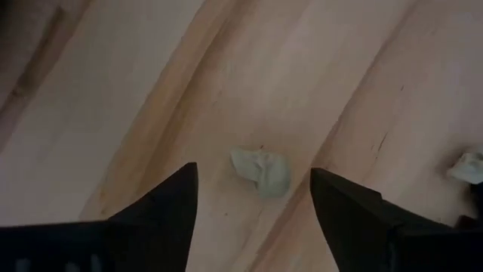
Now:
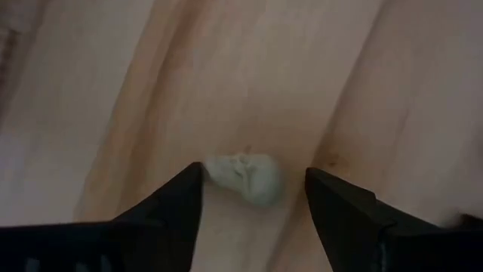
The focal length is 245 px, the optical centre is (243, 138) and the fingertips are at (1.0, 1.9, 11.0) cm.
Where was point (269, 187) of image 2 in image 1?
[281, 180]
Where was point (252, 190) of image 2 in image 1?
[268, 181]
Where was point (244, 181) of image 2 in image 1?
[262, 173]
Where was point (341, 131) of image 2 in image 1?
[338, 141]
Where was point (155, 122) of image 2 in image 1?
[184, 115]
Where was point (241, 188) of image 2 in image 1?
[258, 179]
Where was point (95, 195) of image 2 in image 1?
[114, 183]
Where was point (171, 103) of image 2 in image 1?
[202, 99]
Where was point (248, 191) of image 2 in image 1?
[265, 182]
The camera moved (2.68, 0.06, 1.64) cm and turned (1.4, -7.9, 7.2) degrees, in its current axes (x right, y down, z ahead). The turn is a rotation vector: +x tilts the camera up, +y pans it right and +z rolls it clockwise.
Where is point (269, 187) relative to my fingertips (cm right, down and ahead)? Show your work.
In image 1: (281, 180)
Lens distortion: small
Without the rotation = (281, 180) rotated by (-1.4, 7.9, -7.2) degrees = (322, 180)
Parallax in x = 322 - 269 = 53 px
Pixels from centre = 322 - 243 = 79 px
Depth = (focal length * move right - pixels from centre * move ahead) / parallax = (245 * 2.68 - 79 * 1.64) / 53 = (656.6 - 129.56) / 53 = 527.04 / 53 = 9.9 cm
Right of the camera = (x - centre x) * depth / focal length = (269 - 243) * 9.9 / 245 = 1.1 cm
Down from the camera = (y - centre y) * depth / focal length = (187 - 138) * 9.9 / 245 = 2.0 cm
Offset = (right, down, depth) - fingertips = (1.1, 2.0, 9.9) - (1.0, 1.9, 11.0) = (0.1, 0.1, -1.1) cm
Is that point where the fingertips would close? yes
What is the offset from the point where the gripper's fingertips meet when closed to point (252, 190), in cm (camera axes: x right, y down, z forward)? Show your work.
In image 1: (268, 181)
Lens distortion: small
Without the rotation = (268, 181) rotated by (-1.4, 7.9, -7.2) degrees = (309, 183)
Parallax in x = 309 - 252 = 57 px
Pixels from centre = 309 - 243 = 66 px
Depth = (focal length * move right - pixels from centre * move ahead) / parallax = (245 * 2.68 - 66 * 1.64) / 57 = (656.6 - 108.24) / 57 = 548.36 / 57 = 9.6 cm
Right of the camera = (x - centre x) * depth / focal length = (252 - 243) * 9.6 / 245 = 0.4 cm
Down from the camera = (y - centre y) * depth / focal length = (190 - 138) * 9.6 / 245 = 2.0 cm
Offset = (right, down, depth) - fingertips = (0.4, 2.0, 9.6) - (1.0, 1.9, 11.0) = (-0.6, 0.1, -1.4) cm
Is that point where the fingertips would close? yes
